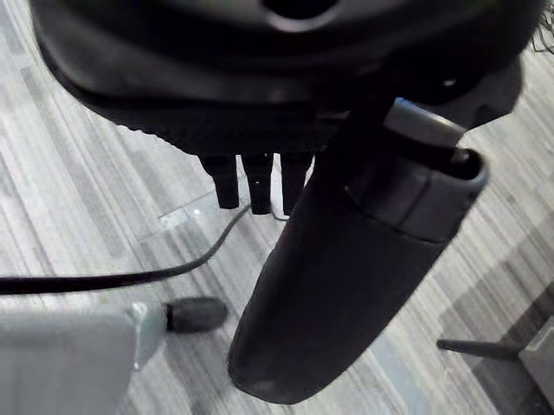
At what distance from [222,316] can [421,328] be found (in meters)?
0.52

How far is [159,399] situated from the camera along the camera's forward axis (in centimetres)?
52.0

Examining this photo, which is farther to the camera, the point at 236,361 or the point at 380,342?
the point at 380,342

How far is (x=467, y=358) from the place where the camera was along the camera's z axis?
0.71m

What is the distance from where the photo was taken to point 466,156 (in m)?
0.05

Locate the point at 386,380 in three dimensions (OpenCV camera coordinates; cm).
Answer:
(23.5, 39.8, 63.9)

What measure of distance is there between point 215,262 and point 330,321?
0.59 m

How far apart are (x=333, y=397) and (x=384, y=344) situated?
179 mm

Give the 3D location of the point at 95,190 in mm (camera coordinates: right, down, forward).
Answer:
(-441, -62, 593)

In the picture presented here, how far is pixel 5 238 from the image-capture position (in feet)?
1.73

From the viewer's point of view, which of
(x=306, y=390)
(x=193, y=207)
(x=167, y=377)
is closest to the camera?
(x=306, y=390)

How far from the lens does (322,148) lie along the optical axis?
0.07 metres

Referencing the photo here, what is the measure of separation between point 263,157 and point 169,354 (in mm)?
576

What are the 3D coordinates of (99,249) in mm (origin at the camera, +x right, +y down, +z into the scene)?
(-411, 68, 565)

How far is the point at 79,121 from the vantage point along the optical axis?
623mm

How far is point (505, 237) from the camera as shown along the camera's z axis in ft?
2.87

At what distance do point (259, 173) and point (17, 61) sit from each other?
89.7 centimetres

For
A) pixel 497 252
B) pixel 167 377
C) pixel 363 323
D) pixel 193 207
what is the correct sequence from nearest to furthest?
pixel 363 323, pixel 167 377, pixel 193 207, pixel 497 252

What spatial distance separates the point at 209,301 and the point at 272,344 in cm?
56.3

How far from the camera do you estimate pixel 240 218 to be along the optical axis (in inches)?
26.02

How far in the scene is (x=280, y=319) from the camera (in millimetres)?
71

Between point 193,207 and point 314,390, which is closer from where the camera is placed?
point 314,390
